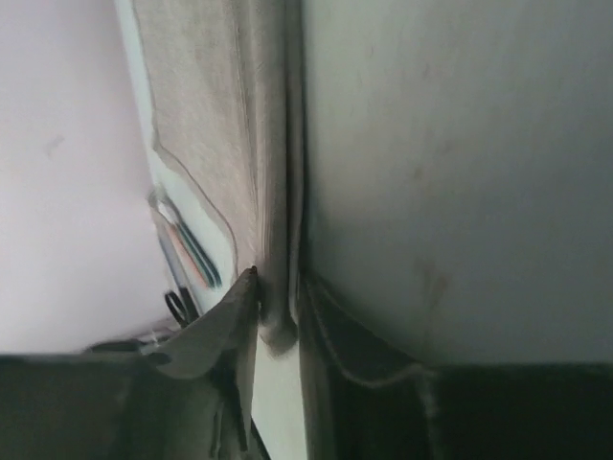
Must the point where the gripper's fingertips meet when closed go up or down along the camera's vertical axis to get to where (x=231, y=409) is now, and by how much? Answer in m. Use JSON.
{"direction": "down", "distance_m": 0.020}

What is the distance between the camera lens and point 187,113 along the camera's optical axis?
0.24 meters

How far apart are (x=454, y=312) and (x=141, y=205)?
0.66 m

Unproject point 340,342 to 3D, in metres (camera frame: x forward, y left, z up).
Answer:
(0.084, -0.007, -0.023)

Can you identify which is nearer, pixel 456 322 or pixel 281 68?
pixel 456 322

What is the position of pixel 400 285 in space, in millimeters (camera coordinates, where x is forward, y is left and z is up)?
(98, -22, -13)

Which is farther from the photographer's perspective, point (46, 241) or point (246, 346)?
point (46, 241)

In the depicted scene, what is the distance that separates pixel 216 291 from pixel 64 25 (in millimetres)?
408

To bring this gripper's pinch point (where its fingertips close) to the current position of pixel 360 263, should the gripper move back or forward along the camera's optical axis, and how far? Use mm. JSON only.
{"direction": "back", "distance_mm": 36}

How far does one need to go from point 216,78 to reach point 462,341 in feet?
0.46

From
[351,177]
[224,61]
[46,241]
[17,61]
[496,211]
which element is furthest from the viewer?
[46,241]

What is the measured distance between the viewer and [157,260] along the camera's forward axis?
74.4 centimetres

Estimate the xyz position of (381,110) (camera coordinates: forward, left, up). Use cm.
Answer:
(8.7, -1.5, 2.5)

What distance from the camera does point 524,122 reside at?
0.195 ft

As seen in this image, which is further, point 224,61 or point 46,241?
point 46,241

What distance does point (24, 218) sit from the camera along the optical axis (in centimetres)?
58.5

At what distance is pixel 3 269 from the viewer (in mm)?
609

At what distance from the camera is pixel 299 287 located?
0.14 meters

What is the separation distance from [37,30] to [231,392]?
572mm

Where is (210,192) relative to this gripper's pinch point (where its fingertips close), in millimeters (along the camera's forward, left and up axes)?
(91, 46, 39)

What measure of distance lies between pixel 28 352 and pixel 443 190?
2.785 feet

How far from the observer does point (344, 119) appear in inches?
3.90

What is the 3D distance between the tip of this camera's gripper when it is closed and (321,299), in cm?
4.0

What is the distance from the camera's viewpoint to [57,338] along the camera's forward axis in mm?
722

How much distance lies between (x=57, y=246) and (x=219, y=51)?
609 millimetres

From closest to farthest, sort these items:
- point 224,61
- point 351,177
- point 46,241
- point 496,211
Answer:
point 496,211 → point 351,177 → point 224,61 → point 46,241

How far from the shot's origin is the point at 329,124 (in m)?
0.11
